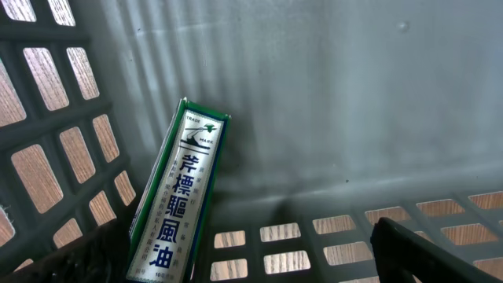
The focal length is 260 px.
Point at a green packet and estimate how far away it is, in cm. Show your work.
Location: (168, 220)
Endpoints: (146, 187), (209, 204)
Size in pixels = sqrt((209 - 146)^2 + (204 - 187)^2) = 65 px
Physical size ≈ 3.2 cm
Depth = focal length * physical size / size in pixels = 260 * 3.2 / 65 = 12.8 cm
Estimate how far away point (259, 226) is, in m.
0.17
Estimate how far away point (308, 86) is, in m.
0.16
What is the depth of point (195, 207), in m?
0.13
